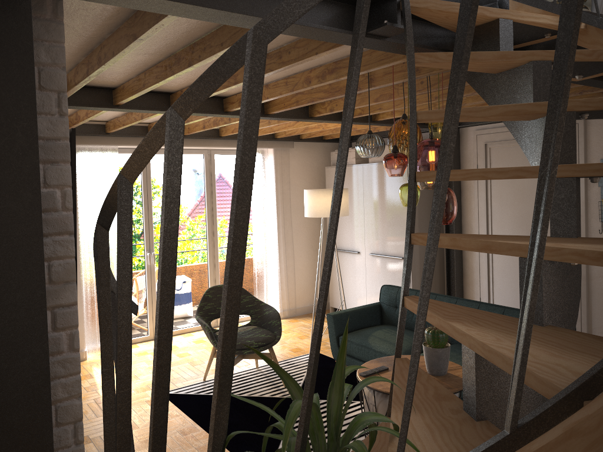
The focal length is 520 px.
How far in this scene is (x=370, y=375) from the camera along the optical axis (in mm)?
3121

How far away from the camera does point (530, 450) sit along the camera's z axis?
902 millimetres

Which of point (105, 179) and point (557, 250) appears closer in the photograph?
point (557, 250)

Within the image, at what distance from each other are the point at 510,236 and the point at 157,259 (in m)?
5.09

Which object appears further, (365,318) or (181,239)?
(181,239)

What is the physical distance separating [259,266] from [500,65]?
4963 mm

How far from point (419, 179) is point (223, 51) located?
1.09m

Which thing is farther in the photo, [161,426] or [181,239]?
[181,239]

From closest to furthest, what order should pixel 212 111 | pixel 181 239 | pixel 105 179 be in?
pixel 212 111, pixel 105 179, pixel 181 239

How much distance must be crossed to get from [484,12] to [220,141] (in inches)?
176

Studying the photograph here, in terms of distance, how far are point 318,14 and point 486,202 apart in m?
4.17

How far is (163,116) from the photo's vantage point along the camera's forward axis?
115 cm

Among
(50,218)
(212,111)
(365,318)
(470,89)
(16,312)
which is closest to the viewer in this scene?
(16,312)

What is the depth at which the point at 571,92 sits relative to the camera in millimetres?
3995

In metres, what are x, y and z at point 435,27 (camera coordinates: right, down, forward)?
(0.63, -0.82, 2.44)

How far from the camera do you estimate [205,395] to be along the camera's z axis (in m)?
4.44

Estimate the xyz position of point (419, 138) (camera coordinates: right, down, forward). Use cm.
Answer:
(74, -41, 327)

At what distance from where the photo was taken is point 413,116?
1.96 meters

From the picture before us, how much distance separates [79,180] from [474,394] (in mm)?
4948

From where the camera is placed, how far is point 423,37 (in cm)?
240

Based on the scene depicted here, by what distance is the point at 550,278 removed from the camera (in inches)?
58.3

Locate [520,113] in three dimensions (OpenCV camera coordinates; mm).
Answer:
(777, -322, 1853)

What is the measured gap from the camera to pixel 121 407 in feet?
4.54
